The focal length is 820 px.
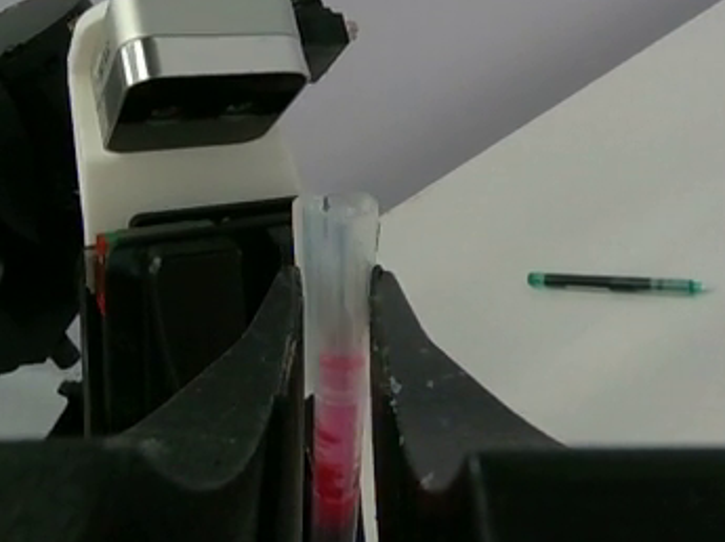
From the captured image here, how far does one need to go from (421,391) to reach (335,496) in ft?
0.265

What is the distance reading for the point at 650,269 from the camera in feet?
1.756

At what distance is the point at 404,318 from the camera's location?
0.402ft

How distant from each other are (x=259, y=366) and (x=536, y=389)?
425mm

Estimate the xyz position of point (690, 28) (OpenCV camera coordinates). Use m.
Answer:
(0.297, -0.219, 0.726)

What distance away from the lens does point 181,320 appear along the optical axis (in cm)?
19.0

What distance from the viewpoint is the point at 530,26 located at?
29.79 inches

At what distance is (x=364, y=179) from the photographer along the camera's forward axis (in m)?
0.777

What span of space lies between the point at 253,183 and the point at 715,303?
36.8 cm

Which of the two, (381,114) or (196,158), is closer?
(196,158)

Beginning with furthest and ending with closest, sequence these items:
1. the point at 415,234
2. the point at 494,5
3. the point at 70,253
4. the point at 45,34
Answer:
the point at 494,5, the point at 415,234, the point at 70,253, the point at 45,34

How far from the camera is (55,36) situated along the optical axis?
0.235 meters

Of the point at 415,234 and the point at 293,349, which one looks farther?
the point at 415,234

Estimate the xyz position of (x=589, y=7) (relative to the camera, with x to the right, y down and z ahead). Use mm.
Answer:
(218, -252, 767)

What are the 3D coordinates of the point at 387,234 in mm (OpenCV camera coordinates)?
(21, -32, 701)

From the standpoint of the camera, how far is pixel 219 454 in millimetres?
75

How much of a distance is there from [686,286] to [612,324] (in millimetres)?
50

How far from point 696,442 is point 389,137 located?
41.9cm

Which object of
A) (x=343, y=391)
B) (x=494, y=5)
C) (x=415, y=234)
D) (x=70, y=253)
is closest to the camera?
(x=343, y=391)

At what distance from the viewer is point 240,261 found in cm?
19.5

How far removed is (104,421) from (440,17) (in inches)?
23.35

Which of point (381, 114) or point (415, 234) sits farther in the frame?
point (381, 114)

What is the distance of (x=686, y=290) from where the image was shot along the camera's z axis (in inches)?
20.00
